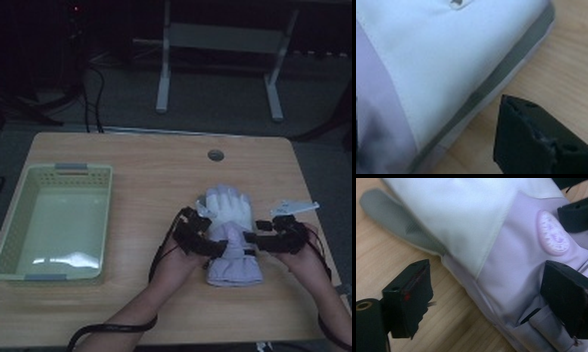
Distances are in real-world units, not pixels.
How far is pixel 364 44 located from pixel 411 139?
0.034 meters

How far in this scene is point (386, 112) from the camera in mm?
99

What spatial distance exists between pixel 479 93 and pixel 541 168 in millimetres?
80

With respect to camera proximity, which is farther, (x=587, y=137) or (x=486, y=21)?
(x=587, y=137)

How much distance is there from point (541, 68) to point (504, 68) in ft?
0.107

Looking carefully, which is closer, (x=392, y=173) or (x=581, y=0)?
(x=392, y=173)

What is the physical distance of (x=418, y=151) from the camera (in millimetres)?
105

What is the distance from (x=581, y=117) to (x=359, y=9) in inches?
4.93

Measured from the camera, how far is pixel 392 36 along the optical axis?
0.339 feet

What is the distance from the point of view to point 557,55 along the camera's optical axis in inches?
7.78

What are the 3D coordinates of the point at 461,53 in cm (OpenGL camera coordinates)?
(-0.4, 1.1, -10.7)

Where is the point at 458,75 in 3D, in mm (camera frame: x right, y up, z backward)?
(-5, 4, -107)

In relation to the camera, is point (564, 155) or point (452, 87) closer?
point (564, 155)

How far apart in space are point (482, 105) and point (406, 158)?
0.221ft

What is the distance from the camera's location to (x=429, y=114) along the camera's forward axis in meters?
0.103

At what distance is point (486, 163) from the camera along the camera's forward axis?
0.158m

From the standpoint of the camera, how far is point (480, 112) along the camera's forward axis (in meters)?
0.172

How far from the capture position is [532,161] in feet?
0.276

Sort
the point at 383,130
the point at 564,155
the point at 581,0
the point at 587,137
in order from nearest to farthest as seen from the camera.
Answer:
the point at 564,155
the point at 383,130
the point at 587,137
the point at 581,0

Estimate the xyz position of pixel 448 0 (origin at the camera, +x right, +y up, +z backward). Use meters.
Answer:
(-0.008, 0.029, -0.109)

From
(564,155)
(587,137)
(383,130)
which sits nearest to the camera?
(564,155)

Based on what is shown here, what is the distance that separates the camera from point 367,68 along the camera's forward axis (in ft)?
0.326

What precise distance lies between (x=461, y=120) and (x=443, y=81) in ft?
0.162
